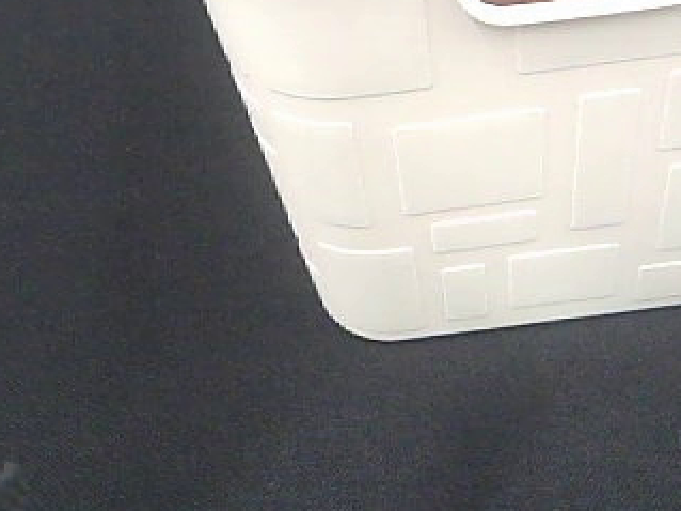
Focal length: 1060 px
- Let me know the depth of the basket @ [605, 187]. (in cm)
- It's about 36.1 cm away.
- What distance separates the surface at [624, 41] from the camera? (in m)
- Approximately 0.305 m.
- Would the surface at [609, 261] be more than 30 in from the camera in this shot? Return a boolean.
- False
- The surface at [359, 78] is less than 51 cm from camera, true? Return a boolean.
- True
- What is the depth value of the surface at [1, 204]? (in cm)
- It's roughly 51.4 cm from the lens.
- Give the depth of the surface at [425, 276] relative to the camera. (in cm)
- The depth is 39.9 cm.
